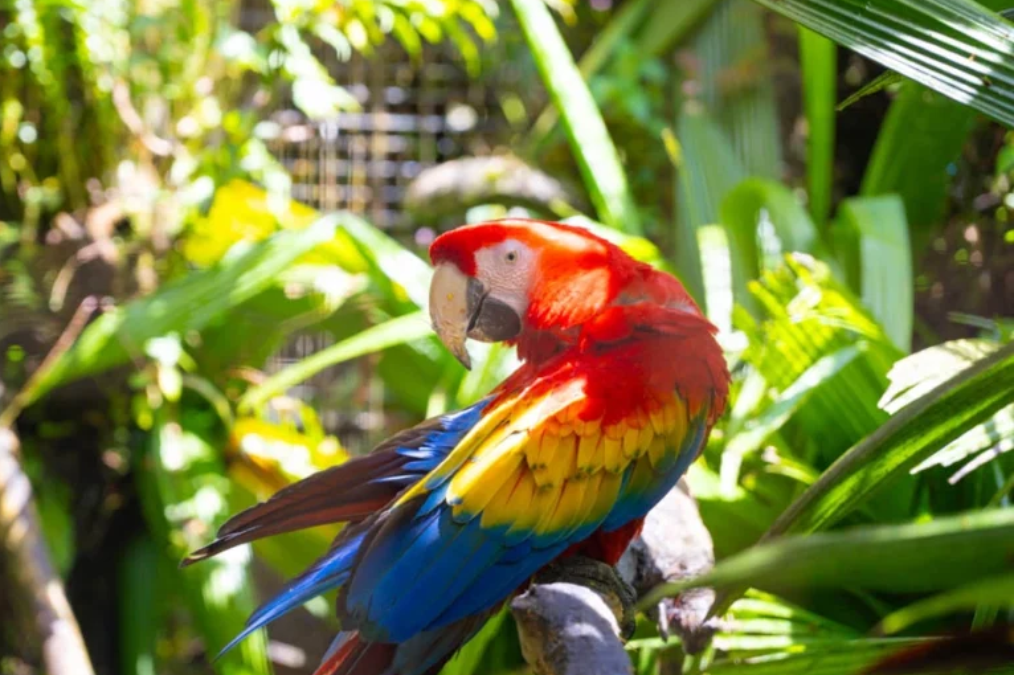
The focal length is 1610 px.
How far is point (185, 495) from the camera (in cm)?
150.0
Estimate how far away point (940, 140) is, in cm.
137.3
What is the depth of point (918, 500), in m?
1.129
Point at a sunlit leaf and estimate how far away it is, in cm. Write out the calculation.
Pixel: (179, 306)
Edge pixels: (31, 384), (334, 224)
Size in pixels = √((334 − 31)² + (384 − 224)²) = 343 px
True size ≈ 30.0 cm
Depth = focal length × true size ÷ size in pixels = 1610 × 30.0 ÷ 343 = 140.8 cm
